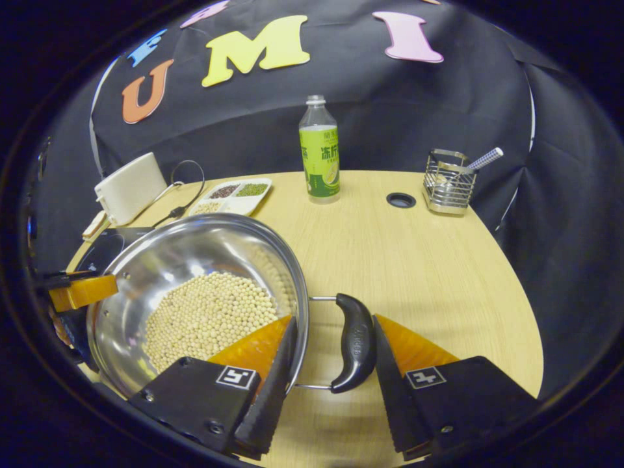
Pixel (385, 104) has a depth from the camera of 46.0 cm.
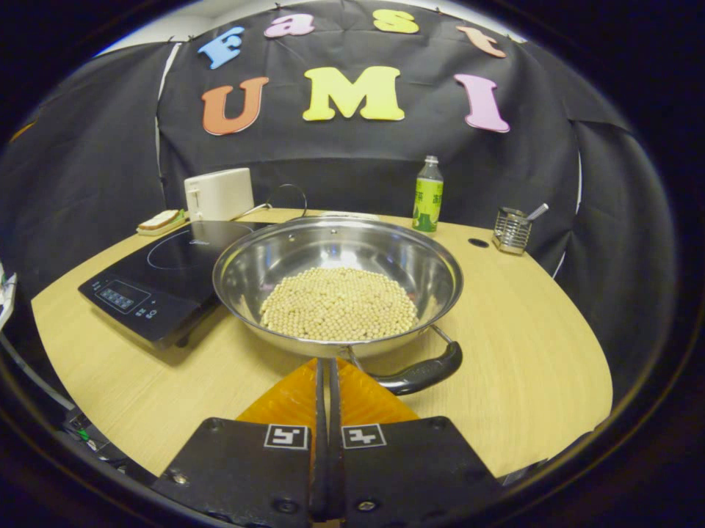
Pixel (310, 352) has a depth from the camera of 15.8 cm.
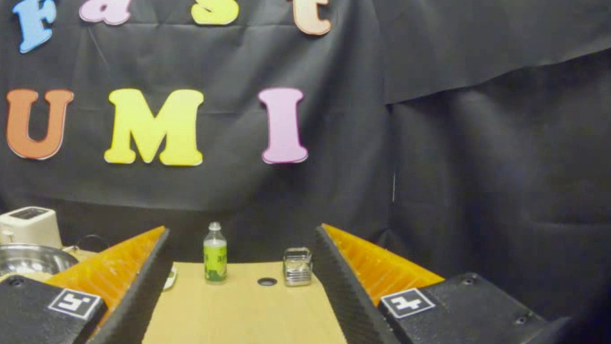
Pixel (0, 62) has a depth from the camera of 55.5 cm.
